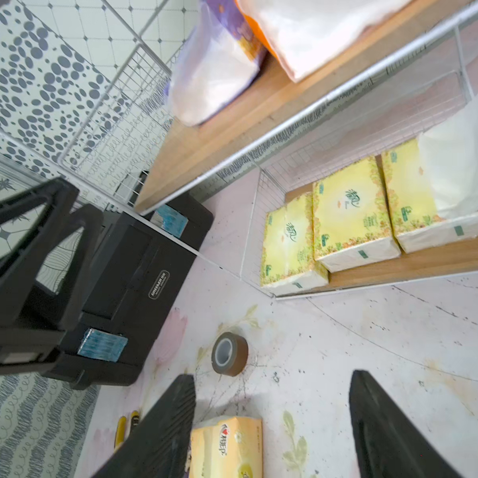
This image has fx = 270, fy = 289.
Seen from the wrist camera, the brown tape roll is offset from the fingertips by 59 mm left.
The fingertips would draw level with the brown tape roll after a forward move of 226 mm.
